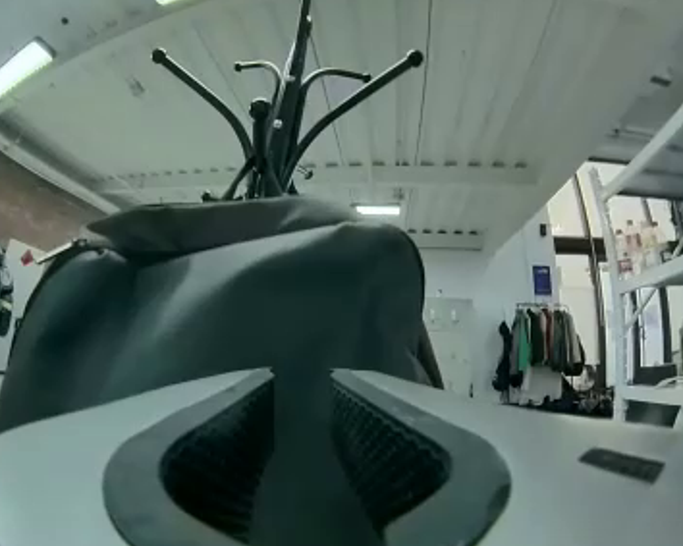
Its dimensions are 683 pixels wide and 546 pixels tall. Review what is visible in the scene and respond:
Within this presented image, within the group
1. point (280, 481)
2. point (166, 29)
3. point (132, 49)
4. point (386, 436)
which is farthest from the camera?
point (132, 49)

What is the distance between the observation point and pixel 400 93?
184.0cm

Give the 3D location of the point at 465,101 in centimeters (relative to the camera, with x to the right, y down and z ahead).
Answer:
(94.5, -121.6, 184.7)

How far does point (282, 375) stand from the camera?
0.13 meters

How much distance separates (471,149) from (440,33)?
1227mm

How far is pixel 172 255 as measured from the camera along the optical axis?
17.1 centimetres

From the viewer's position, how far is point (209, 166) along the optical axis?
289.7cm

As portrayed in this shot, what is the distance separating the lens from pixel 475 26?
125.5 centimetres

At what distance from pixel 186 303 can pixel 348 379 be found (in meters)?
0.09

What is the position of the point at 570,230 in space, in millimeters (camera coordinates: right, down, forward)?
(3732, -575, 4166)

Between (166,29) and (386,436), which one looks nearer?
(386,436)

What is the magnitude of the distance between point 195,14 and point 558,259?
17.532 feet

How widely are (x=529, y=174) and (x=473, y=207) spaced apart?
0.88 meters

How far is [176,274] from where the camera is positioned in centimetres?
15.5

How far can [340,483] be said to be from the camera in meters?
0.13

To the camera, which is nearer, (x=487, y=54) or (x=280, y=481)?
(x=280, y=481)

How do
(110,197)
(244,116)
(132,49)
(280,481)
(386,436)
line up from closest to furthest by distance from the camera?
1. (386,436)
2. (280,481)
3. (132,49)
4. (244,116)
5. (110,197)

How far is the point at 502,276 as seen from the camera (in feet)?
13.28

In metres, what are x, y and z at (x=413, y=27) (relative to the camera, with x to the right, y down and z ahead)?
(0.465, -1.381, 1.320)

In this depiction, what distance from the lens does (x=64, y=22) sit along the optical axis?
977 millimetres

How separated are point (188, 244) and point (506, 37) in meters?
2.06

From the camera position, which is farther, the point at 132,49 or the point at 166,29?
the point at 132,49

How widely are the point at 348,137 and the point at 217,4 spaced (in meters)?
1.54
